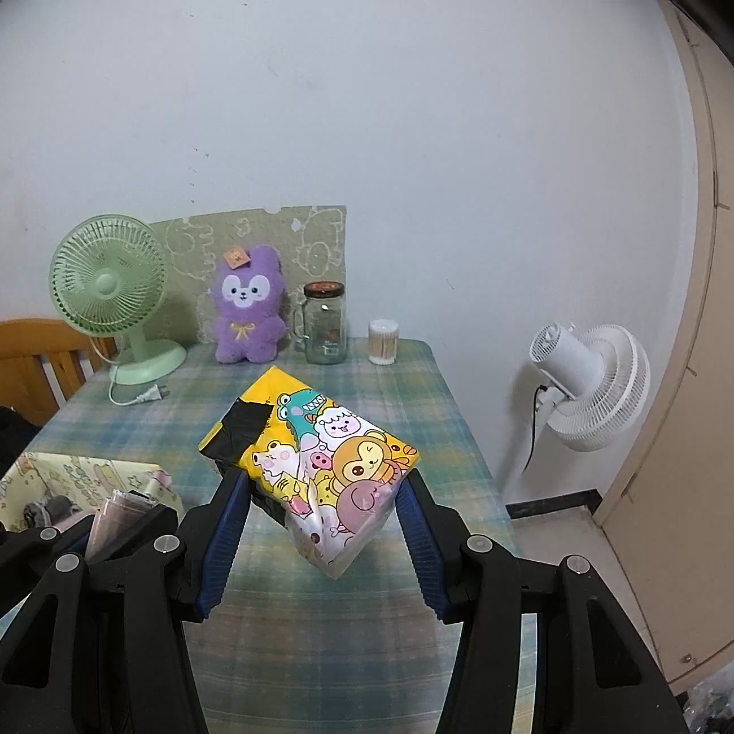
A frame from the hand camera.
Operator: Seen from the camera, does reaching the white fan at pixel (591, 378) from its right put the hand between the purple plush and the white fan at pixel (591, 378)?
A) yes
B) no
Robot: B) no
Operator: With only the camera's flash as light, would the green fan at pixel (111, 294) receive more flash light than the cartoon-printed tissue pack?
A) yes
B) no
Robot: B) no
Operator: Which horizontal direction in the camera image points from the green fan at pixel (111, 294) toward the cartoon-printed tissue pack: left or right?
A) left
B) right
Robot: B) right
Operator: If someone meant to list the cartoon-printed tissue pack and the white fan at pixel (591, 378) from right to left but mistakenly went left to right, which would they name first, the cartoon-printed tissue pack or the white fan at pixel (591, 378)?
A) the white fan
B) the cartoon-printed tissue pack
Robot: B) the cartoon-printed tissue pack
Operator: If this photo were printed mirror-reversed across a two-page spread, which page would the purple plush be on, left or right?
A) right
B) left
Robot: A) right
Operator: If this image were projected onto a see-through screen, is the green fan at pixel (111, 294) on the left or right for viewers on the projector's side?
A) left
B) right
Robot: A) left
